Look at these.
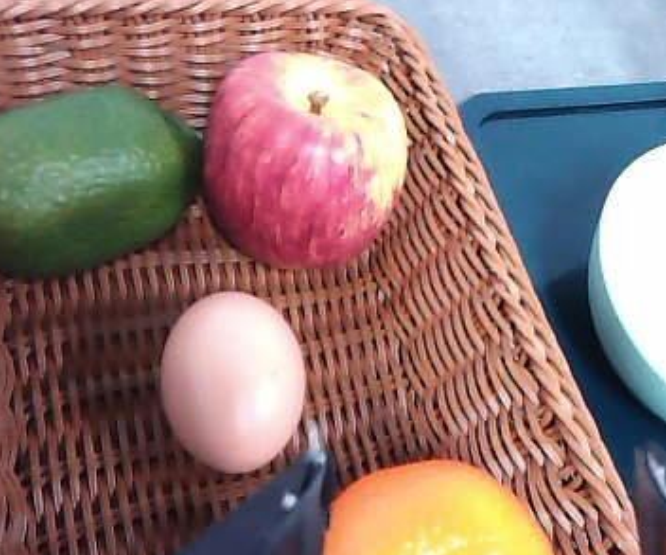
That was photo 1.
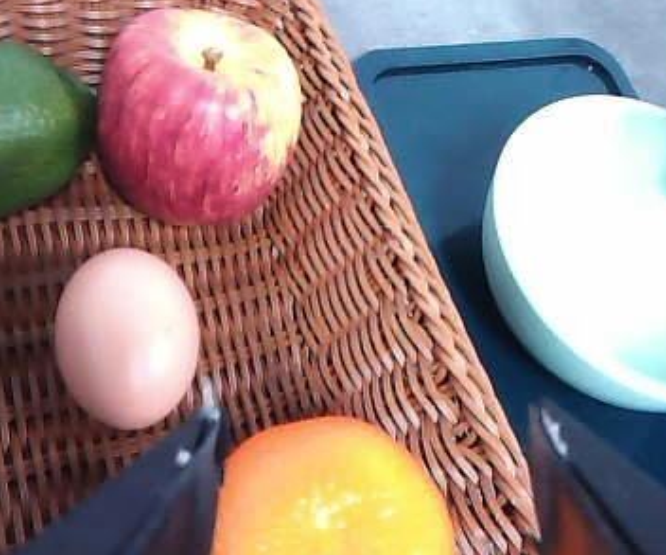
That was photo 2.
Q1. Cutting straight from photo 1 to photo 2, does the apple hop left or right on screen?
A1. left

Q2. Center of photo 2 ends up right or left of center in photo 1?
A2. right

